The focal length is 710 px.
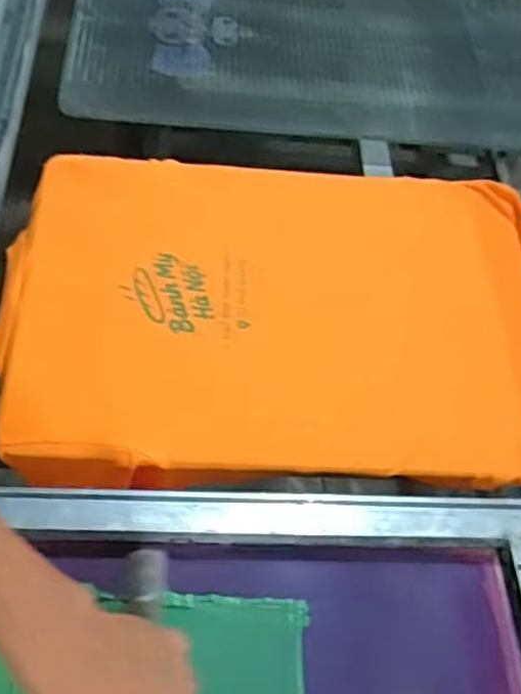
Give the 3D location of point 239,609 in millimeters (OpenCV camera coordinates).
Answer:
(-18, 219, 581)

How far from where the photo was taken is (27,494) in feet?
1.942

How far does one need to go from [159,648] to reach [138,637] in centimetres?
1.4

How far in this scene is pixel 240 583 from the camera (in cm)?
59.8

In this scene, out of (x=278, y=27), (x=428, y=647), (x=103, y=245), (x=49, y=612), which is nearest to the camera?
(x=49, y=612)

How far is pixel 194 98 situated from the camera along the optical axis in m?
0.962

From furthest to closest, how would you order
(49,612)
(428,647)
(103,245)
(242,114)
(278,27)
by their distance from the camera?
(278,27) → (242,114) → (103,245) → (428,647) → (49,612)

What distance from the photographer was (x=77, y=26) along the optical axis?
39.97 inches

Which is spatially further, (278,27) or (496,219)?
(278,27)

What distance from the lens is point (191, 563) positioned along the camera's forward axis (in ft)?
1.968

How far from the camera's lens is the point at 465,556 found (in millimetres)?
631

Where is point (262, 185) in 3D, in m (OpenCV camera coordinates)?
(0.002, -0.191, 0.858)

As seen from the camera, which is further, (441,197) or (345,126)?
(345,126)

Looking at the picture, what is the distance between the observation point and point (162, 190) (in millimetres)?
845

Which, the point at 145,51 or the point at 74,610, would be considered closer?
the point at 74,610

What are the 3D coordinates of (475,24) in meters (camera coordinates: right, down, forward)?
(0.314, -0.471, 1.084)

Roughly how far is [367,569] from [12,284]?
0.465 meters

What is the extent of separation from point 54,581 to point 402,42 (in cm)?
91.6

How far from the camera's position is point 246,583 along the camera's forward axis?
23.57 inches

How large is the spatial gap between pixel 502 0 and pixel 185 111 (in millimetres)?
544

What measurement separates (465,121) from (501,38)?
0.167 meters

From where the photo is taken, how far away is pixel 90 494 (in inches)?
23.61

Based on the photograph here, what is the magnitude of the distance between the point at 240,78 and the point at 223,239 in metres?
0.306
